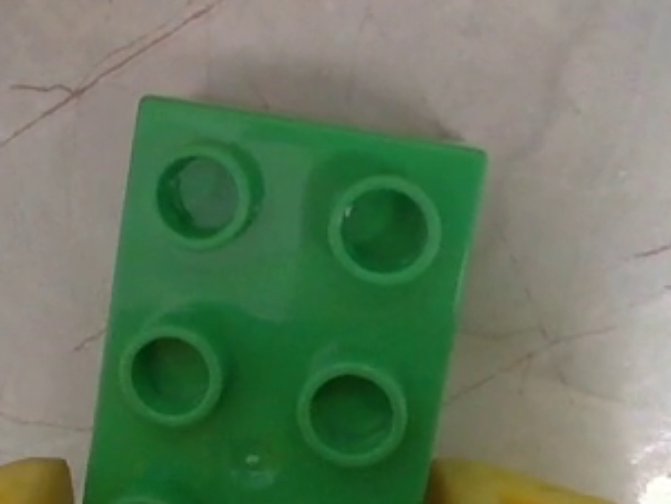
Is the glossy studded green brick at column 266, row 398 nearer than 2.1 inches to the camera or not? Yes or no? no
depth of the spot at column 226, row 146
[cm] 7.7 centimetres
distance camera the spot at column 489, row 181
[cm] 9.5 centimetres
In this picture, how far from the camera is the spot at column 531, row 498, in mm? 83 millimetres
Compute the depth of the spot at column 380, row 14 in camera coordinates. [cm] 9.3 centimetres
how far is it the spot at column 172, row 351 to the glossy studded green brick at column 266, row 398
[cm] 1.0 centimetres
